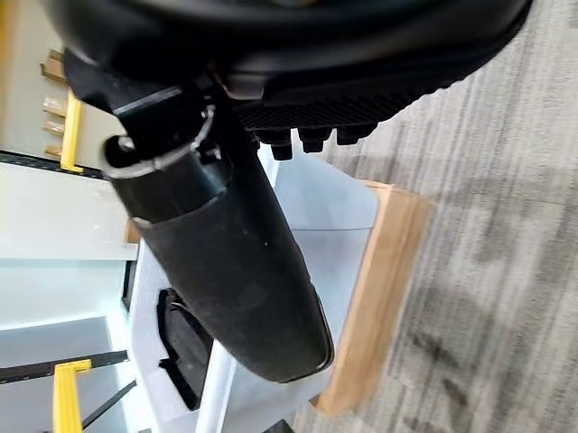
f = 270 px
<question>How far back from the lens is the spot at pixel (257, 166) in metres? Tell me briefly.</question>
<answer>The depth is 0.066 m.</answer>
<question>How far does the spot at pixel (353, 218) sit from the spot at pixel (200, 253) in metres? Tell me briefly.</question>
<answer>Somewhere around 0.434 m.</answer>
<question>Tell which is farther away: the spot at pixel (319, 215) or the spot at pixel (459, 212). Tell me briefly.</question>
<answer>That's the spot at pixel (459, 212).</answer>
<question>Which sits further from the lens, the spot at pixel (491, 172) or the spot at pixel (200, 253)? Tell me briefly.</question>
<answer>The spot at pixel (491, 172) is more distant.</answer>
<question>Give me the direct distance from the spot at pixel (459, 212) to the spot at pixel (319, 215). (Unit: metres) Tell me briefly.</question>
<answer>roughly 0.354 m</answer>
